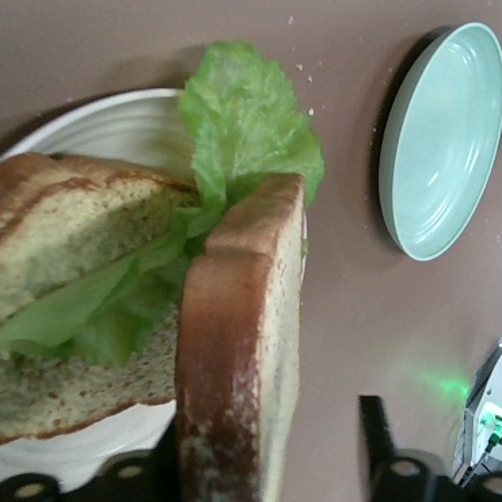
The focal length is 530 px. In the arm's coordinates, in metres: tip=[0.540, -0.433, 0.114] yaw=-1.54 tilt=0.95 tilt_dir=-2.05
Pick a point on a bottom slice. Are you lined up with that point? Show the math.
Bottom slice: pixel (7, 300)
Spot straight below the gripper: (130, 321)
Error right in the picture: about -0.036 m
Error up in the picture: about 0.028 m
Picture right, in the arm's axes = (cos(yaw), sin(yaw)) = (cos(-1.54), sin(-1.54)) = (0.031, -1.000)
Picture up, in the arm's axes = (-sin(yaw), cos(yaw)) = (1.000, 0.031)
Move = error right * picture right + error up * picture up = -0.036 * (0.031, -1.000) + 0.028 * (1.000, 0.031) = (0.027, 0.037) m
New position = tip + move = (0.540, -0.433) + (0.027, 0.037) = (0.567, -0.396) m
Length of the move = sqrt(0.027^2 + 0.037^2) = 0.046 m
Lined up (within 0.02 m)? 0.046 >= 0.02, so no
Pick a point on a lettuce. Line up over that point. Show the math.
Lettuce: pixel (238, 136)
Spot straight below the gripper: (130, 321)
Error right in the picture: about 0.063 m
Error up in the picture: about 0.060 m
Picture right, in the arm's axes = (cos(yaw), sin(yaw)) = (cos(-1.54), sin(-1.54)) = (0.031, -1.000)
Picture up, in the arm's axes = (-sin(yaw), cos(yaw)) = (1.000, 0.031)
Move = error right * picture right + error up * picture up = 0.063 * (0.031, -1.000) + 0.060 * (1.000, 0.031) = (0.062, -0.061) m
New position = tip + move = (0.540, -0.433) + (0.062, -0.061) = (0.602, -0.494) m
Length of the move = sqrt(0.062^2 + (-0.061)^2) = 0.087 m
Lined up already (within 0.02 m)? 0.087 >= 0.02, so no
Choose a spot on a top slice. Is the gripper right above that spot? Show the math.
Top slice: pixel (238, 362)
Spot straight below the gripper: (130, 321)
Error right in the picture: about -0.033 m (as if seen from straight overhead; perspective puts the point's pixel right of the landing spot)
Error up in the picture: about 0.063 m (as if seen from straight overhead; perspective puts the point's pixel below the landing spot)
Picture right, in the arm's axes = (cos(yaw), sin(yaw)) = (cos(-1.54), sin(-1.54)) = (0.031, -1.000)
Picture up, in the arm's axes = (-sin(yaw), cos(yaw)) = (1.000, 0.031)
Move = error right * picture right + error up * picture up = -0.033 * (0.031, -1.000) + 0.063 * (1.000, 0.031) = (0.062, 0.035) m
New position = tip + move = (0.540, -0.433) + (0.062, 0.035) = (0.602, -0.398) m
Length of the move = sqrt(0.062^2 + 0.035^2) = 0.071 m
Lined up (within 0.02 m)? 0.071 >= 0.02, so no
